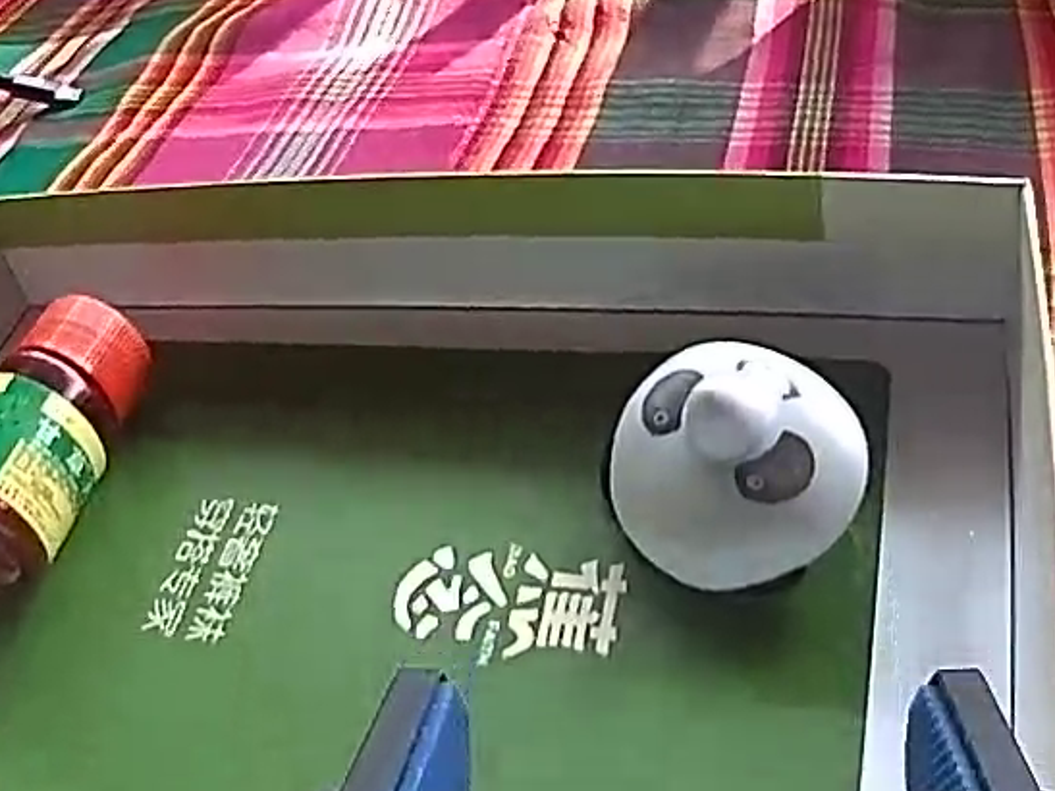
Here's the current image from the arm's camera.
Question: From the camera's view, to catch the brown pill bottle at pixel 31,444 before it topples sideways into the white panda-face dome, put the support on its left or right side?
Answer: Right

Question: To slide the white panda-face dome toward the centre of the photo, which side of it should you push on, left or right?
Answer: Right

